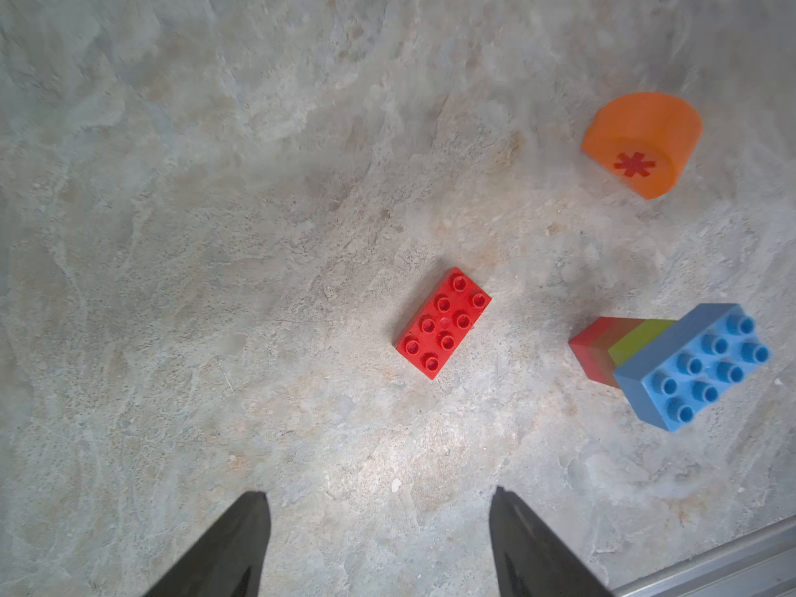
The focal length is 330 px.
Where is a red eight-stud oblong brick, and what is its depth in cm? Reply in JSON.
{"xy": [429, 341], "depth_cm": 21.0}
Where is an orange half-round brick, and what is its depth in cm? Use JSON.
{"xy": [641, 138], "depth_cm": 20.4}
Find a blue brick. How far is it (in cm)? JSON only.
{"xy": [708, 353], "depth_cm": 16.1}
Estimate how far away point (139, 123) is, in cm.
20.6
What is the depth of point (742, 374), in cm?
16.0
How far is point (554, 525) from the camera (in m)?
0.242
